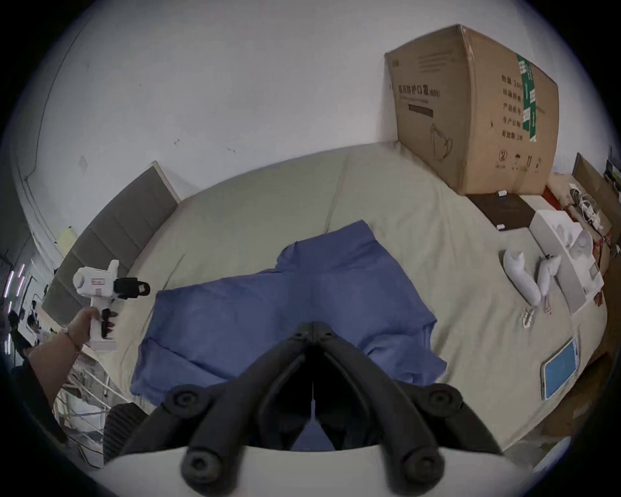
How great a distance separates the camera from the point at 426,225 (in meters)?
0.36

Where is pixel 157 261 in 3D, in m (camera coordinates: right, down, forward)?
(-0.643, 0.056, 0.597)

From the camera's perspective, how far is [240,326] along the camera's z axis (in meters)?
0.30

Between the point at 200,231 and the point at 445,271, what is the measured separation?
0.78 meters

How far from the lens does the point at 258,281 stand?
0.36 metres

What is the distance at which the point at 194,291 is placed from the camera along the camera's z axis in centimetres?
39.0

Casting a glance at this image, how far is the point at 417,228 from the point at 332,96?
0.79 metres

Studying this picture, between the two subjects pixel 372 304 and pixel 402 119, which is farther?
pixel 402 119

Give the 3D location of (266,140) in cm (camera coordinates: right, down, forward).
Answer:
(-23.8, -59.1, 88.0)

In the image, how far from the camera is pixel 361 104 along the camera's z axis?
2.351 feet

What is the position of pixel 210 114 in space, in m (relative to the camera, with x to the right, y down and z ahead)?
(-0.553, -0.746, 0.739)

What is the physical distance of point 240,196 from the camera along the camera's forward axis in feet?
2.44

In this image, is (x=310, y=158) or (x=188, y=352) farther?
(x=310, y=158)

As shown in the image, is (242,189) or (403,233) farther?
(242,189)

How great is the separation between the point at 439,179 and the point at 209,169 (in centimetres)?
121.3

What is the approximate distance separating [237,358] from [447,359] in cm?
33.1

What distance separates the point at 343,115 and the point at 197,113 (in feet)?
2.67

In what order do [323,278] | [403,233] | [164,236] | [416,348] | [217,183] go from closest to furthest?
[416,348] < [323,278] < [403,233] < [164,236] < [217,183]

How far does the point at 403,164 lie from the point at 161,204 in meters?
1.41

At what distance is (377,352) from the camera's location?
214 millimetres

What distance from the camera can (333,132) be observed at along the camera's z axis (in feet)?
2.75

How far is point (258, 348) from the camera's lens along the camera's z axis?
0.872ft

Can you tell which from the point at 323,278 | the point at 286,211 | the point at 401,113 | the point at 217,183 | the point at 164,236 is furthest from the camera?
the point at 217,183
